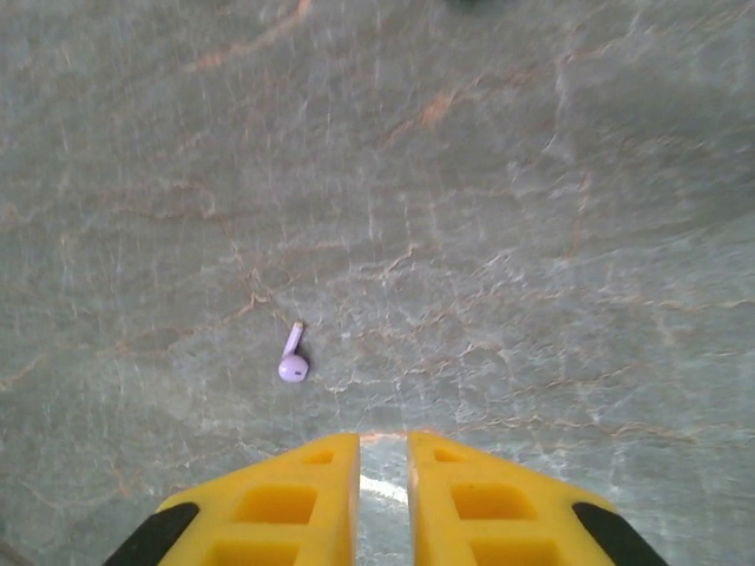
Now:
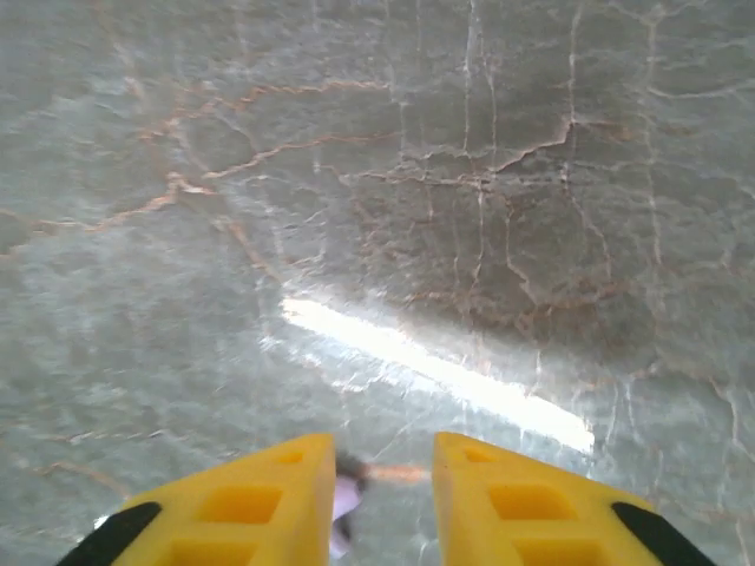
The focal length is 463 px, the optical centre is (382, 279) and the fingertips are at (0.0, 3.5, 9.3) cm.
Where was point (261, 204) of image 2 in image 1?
[293, 301]
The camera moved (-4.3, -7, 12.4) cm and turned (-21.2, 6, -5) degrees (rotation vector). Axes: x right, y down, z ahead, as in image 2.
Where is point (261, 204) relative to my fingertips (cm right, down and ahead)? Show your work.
Match in image 1: (293, 301)
Lens distortion: small
Without the rotation = (293, 301) rotated by (21.2, -6, 5) degrees = (241, 111)
Disparity in y = 111 − 204 = -93 px
Pixels from centre = 111 − 279 = -168 px
Depth = (focal length × move down − pixels from centre × move ahead) ÷ disparity = (463 × (-7) − (-168) × 12.4) ÷ (-93) = (-3241 − (-2083.2)) ÷ (-93) = -1157.8 ÷ (-93) = 12.4 cm
Right of the camera = (x − centre x) × depth ÷ focal length = (261 − 382) × 12.4 ÷ 463 = -3.2 cm
Down from the camera = (y − centre y) × depth ÷ focal length = (204 − 279) × 12.4 ÷ 463 = -2.0 cm
Offset = (right, down, depth) − fingertips = (-3.2, -2.0, 12.4) − (0.0, 3.5, 9.3) = (-3.2, -5.5, 3.1) cm
Between the fingers? no
